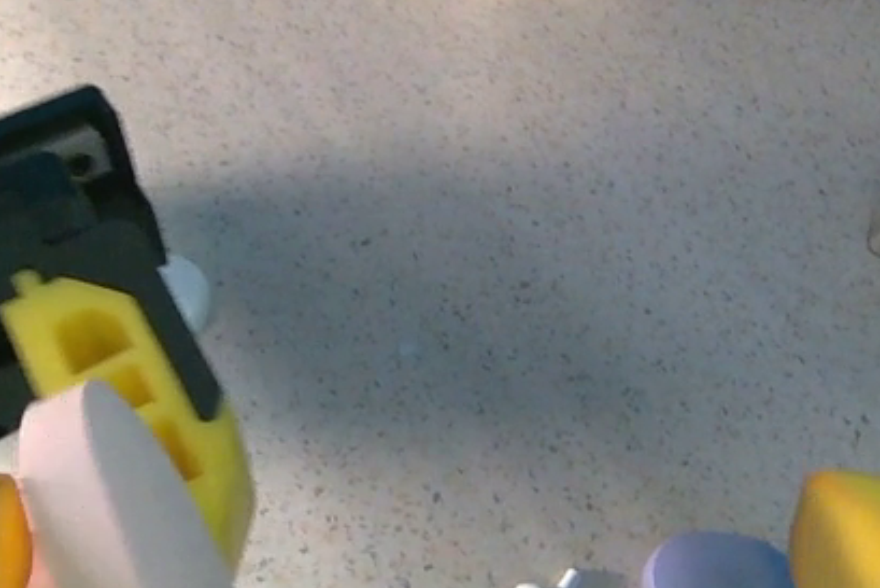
Suppose the closed purple case at (x=721, y=586) gets bumped rightward in the photo. Does that move it toward the centre?
1) no 2) yes
=> 1
If every pixel's x were replaced by width minus x, which side would the lid land on, right or left?
1) left 2) right
=> 2
Placing a thin print of this photo face down on a lightbox and looking down through the paper, which side would the lid appear on: left or right?
1) right 2) left
=> 1
